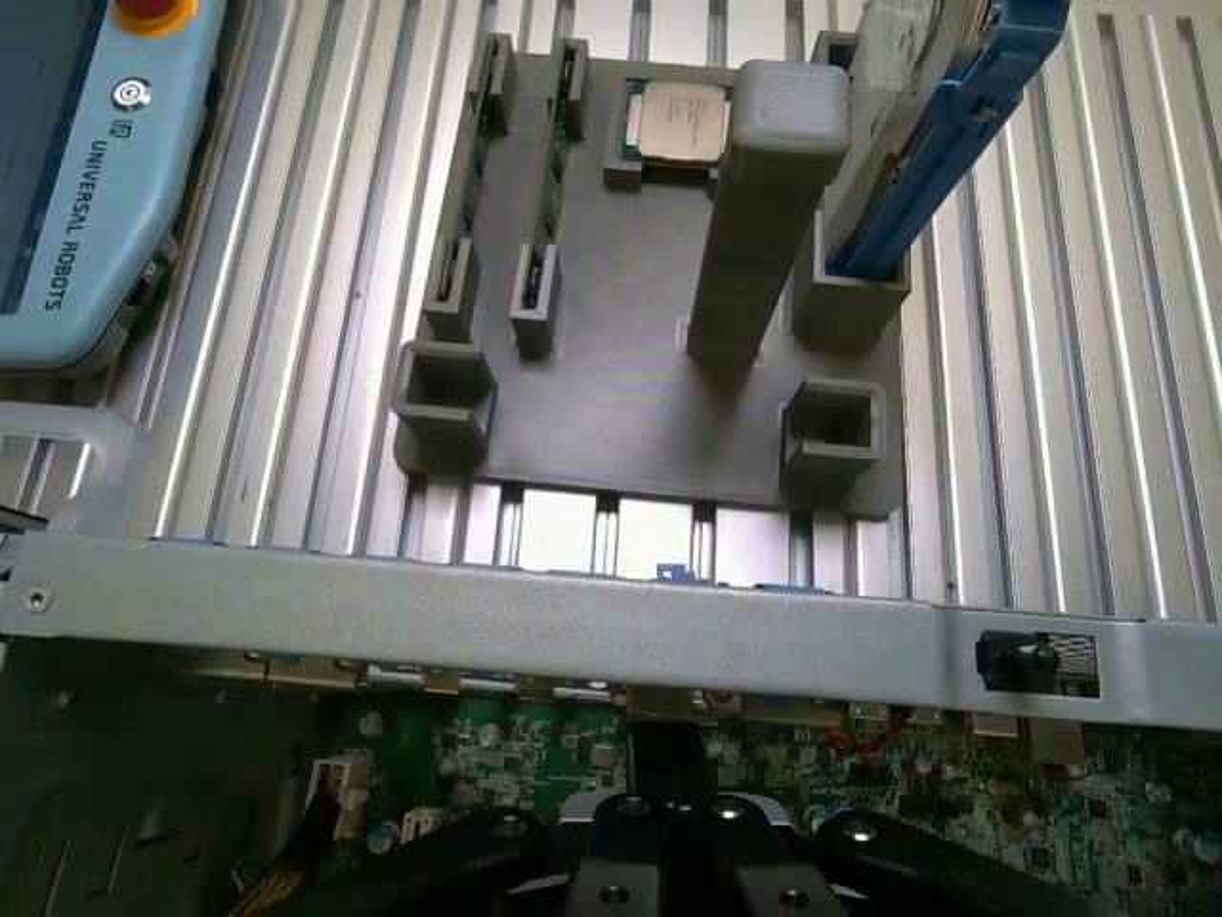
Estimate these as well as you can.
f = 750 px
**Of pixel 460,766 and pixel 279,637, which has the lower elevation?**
pixel 460,766

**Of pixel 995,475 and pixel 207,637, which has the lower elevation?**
pixel 995,475

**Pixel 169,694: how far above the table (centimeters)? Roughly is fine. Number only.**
12

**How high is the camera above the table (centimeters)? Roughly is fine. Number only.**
30

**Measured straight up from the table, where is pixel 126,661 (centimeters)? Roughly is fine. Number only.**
13

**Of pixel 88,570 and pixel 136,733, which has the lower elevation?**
pixel 136,733

